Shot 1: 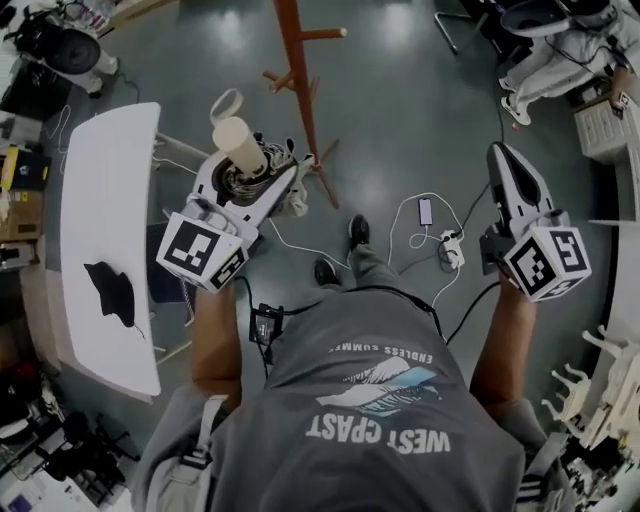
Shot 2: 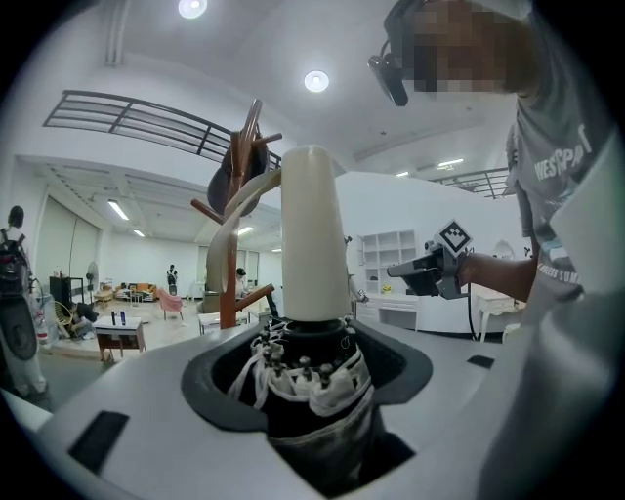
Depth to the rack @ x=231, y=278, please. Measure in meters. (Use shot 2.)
I'd estimate 0.27 m.
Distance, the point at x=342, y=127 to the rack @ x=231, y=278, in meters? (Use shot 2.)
About 5.19 m.
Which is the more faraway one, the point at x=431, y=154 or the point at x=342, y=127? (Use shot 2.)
The farther one is the point at x=431, y=154.
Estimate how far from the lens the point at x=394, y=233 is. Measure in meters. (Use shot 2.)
2.45 m or so.
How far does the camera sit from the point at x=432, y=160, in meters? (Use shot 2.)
Maybe 4.62 m.
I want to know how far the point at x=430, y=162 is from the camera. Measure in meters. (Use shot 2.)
Roughly 4.75 m from the viewpoint.
